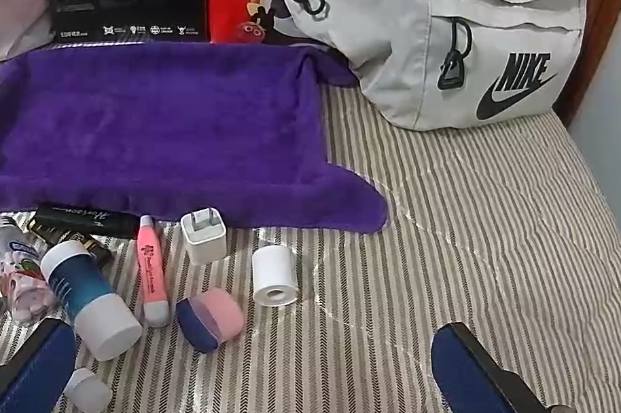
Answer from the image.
In standard pixel coordinates, does the grey Nike pouch have a smaller x-coordinate than the white roll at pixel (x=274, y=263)?
no
Would you advise leaving a bigger empty area for the white roll than for the grey Nike pouch on a desk?
no
For which would a laser rangefinder at the camera measure a shorter light flight time: the small white cap at pixel (x=85, y=388) or the grey Nike pouch?
the small white cap
If the white roll and the grey Nike pouch were each laid flat in a case, which would need the shorter case, the white roll or the grey Nike pouch?
the white roll
Which side of the image, right or left, is nearer to the grey Nike pouch?
right
Suppose this picture is shown in a mirrored, selfie-style preview. Does the white roll appear on the left or right side of the small white cap at pixel (x=85, y=388)?
left
